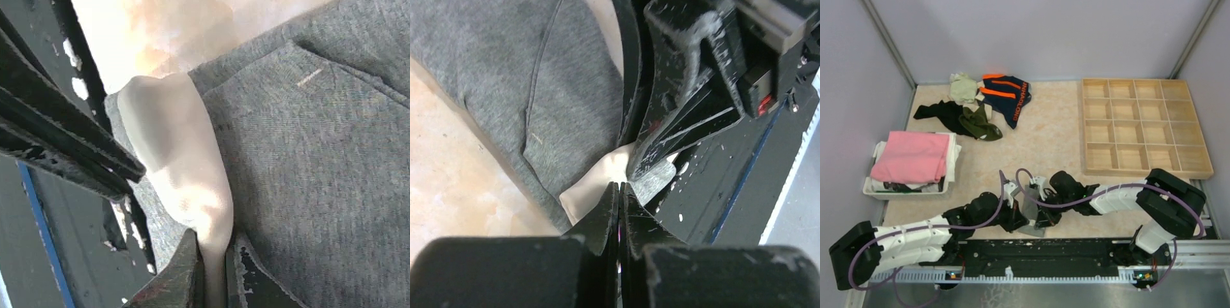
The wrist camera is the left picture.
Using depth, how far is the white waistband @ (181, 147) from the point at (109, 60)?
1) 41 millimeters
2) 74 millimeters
2
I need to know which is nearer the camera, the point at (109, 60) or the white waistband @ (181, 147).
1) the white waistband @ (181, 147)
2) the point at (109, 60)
1
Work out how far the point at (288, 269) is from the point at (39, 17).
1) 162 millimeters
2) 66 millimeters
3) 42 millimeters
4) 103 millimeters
1
